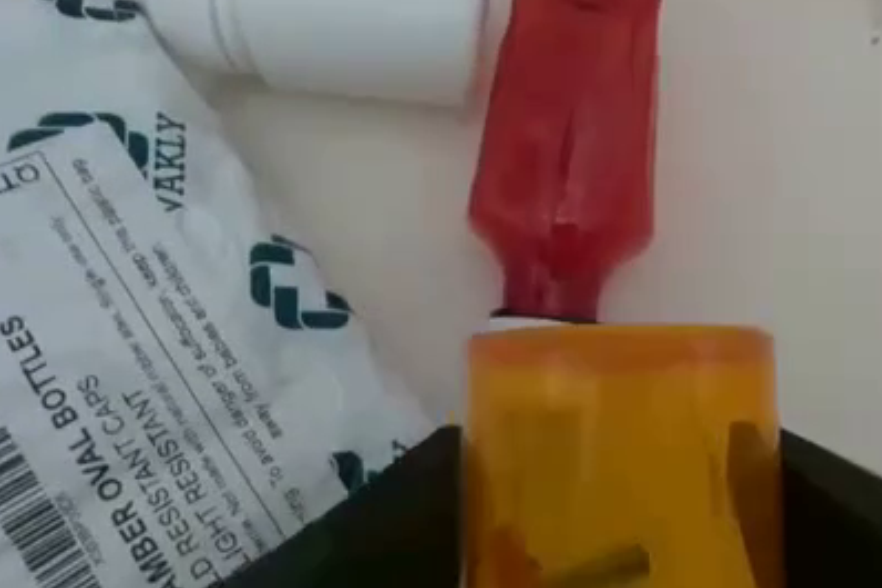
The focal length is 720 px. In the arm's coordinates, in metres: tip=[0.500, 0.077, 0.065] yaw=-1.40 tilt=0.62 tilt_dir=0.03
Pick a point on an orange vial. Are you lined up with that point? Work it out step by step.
Orange vial: pixel (619, 513)
Going straight down, the gripper lands at: (597, 445)
Gap right in the picture ≈ -0.003 m
Gap up in the picture ≈ -0.011 m
Picture right, in the arm's axes = (cos(yaw), sin(yaw)) = (cos(-1.40), sin(-1.40)) = (0.170, -0.985)
Picture up, in the arm's axes = (-sin(yaw), cos(yaw)) = (0.985, 0.170)
Move = gap right × picture right + gap up × picture up = -0.003 × (0.170, -0.985) + (-0.011) × (0.985, 0.170) = (-0.011, 0.001) m
Goal = tip + move = (0.500, 0.077) + (-0.011, 0.001) = (0.489, 0.078) m
Length of the move = √((-0.011)² + 0.001²) = 0.011 m
Lined up (within 0.02 m)? 0.011 < 0.02, so yes
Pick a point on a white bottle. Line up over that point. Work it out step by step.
White bottle: pixel (315, 1)
Going straight down, the gripper lands at: (597, 445)
Gap right in the picture ≈ -0.054 m
Gap up in the picture ≈ 0.095 m
Picture right, in the arm's axes = (cos(yaw), sin(yaw)) = (cos(-1.40), sin(-1.40)) = (0.170, -0.985)
Picture up, in the arm's axes = (-sin(yaw), cos(yaw)) = (0.985, 0.170)
Move = gap right × picture right + gap up × picture up = -0.054 × (0.170, -0.985) + 0.095 × (0.985, 0.170) = (0.084, 0.069) m
Goal = tip + move = (0.500, 0.077) + (0.084, 0.069) = (0.584, 0.146) m
Length of the move = √(0.084² + 0.069²) = 0.109 m
Lined up already (within 0.02 m)? 0.109 ≥ 0.02, so no
